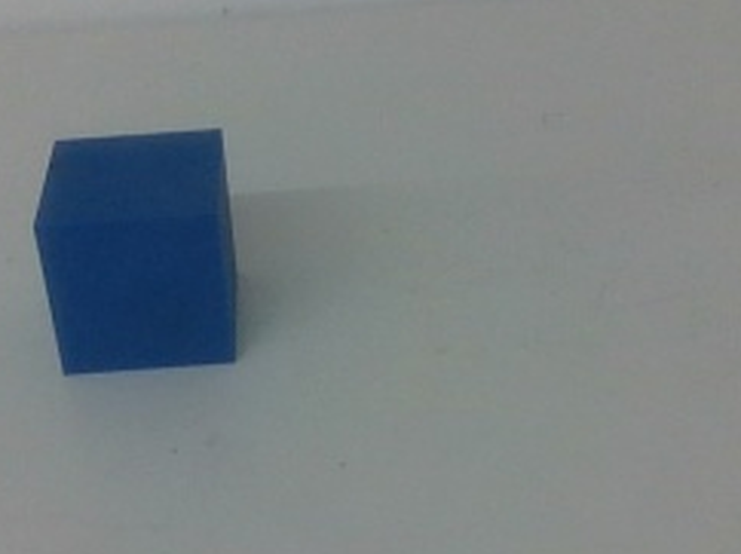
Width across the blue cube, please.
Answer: I'd say 5.3 cm.
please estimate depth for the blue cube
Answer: That's 37.2 cm.
